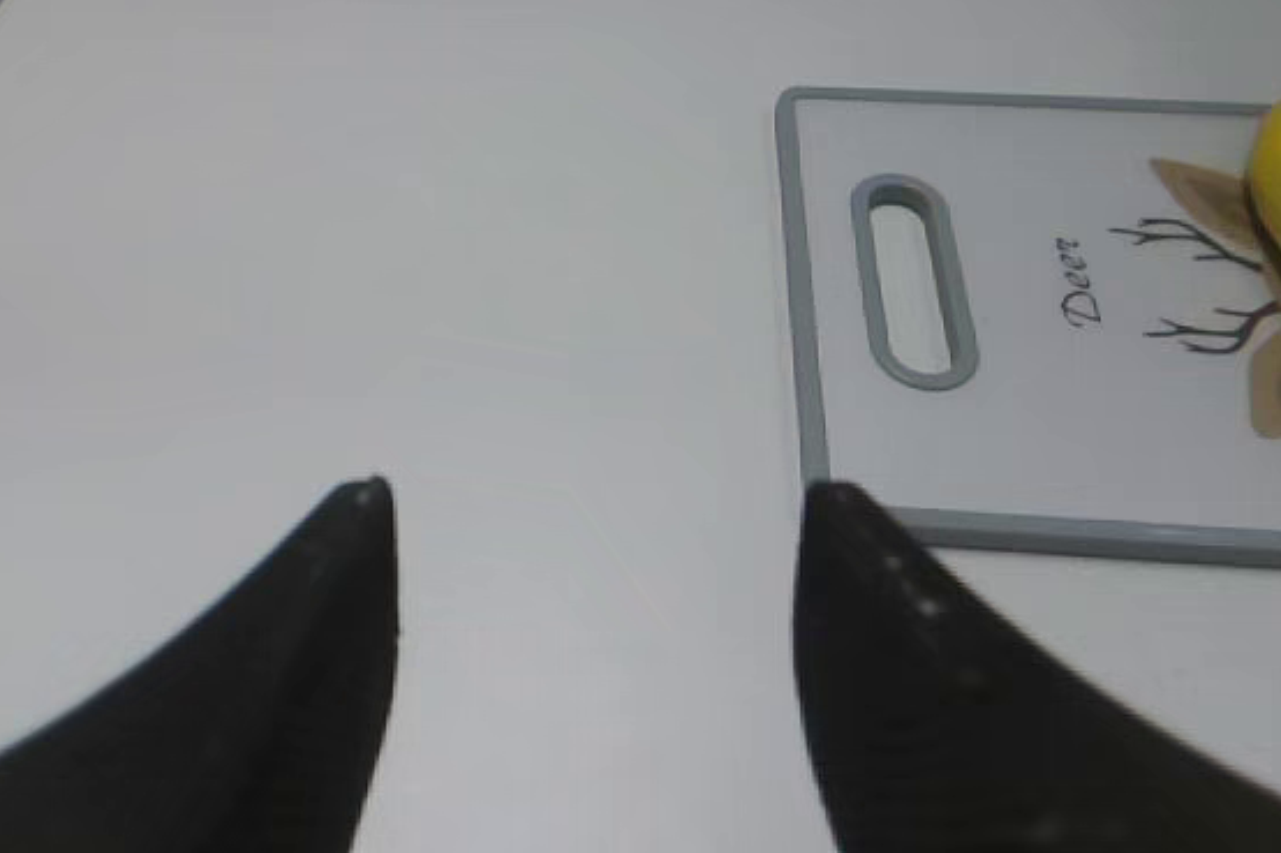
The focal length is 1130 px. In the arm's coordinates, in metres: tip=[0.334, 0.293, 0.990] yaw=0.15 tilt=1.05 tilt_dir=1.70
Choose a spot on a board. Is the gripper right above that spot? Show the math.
Board: pixel (1115, 408)
Where the gripper would land: below the picture
Offset right in the picture: about 0.200 m
Offset up in the picture: about 0.172 m
Picture right, in the arm's axes = (cos(yaw), sin(yaw)) = (cos(0.15), sin(0.15)) = (0.989, 0.149)
Picture up, in the arm's axes = (-sin(yaw), cos(yaw)) = (-0.149, 0.989)
Move = offset right * picture right + offset up * picture up = 0.200 * (0.989, 0.149) + 0.172 * (-0.149, 0.989) = (0.172, 0.200) m
Target = tip + move = (0.334, 0.293) + (0.172, 0.200) = (0.506, 0.493) m
Length of the move = sqrt(0.172^2 + 0.200^2) = 0.264 m
Lined up (within 0.02 m)? 0.264 >= 0.02, so no
